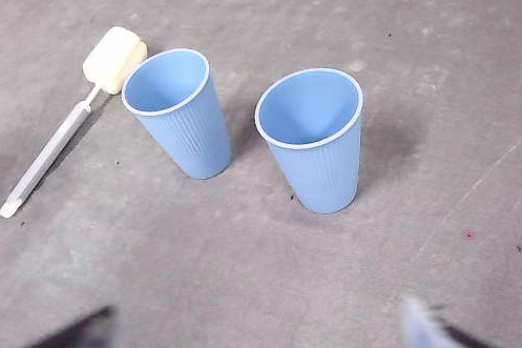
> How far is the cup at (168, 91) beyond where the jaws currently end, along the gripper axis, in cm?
36.7cm
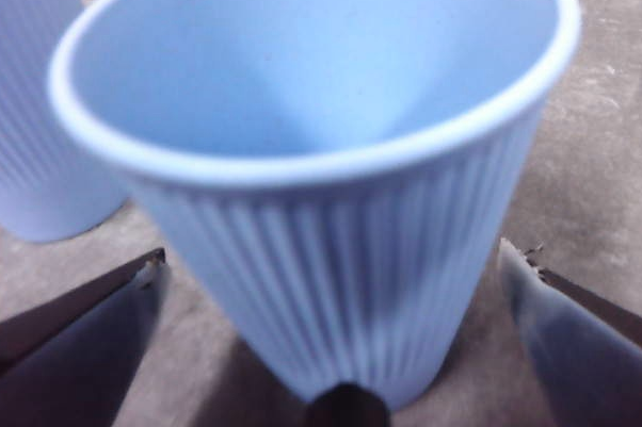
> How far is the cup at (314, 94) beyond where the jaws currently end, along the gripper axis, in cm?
1.6cm
